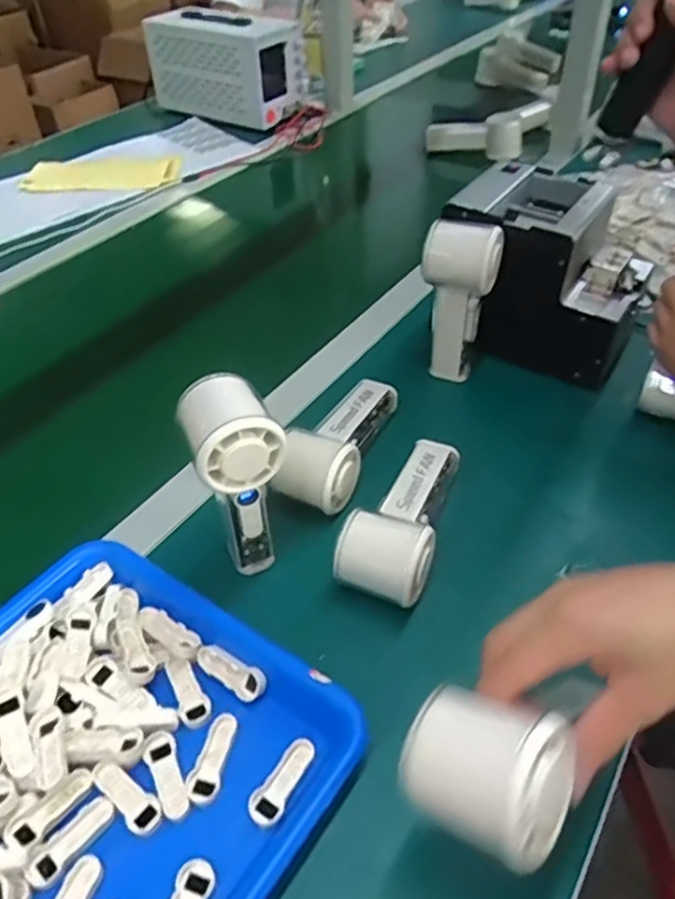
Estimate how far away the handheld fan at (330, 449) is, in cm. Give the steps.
Opposite edges: (369, 379), (305, 504)
Real span ≈ 11.9 cm
Span in pixels = sqrt((369 - 305)^2 + (504 - 379)^2) = 140 px
Focal length ≈ 670 px
Distance from the camera = focal length * real span / span in pixels = 670 * 11.9 / 140 = 57.0 cm
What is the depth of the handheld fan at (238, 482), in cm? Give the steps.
Opposite edges: (195, 381), (270, 567)
Real span ≈ 13.7 cm
Span in pixels = sqrt((270 - 195)^2 + (567 - 381)^2) = 201 px
Distance from the camera = focal length * real span / span in pixels = 670 * 13.7 / 201 = 45.7 cm
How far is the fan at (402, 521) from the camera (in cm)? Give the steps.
Opposite edges: (422, 439), (373, 596)
Real span ≈ 12.4 cm
Span in pixels = sqrt((422 - 373)^2 + (596 - 439)^2) = 164 px
Distance from the camera = focal length * real span / span in pixels = 670 * 12.4 / 164 = 50.7 cm
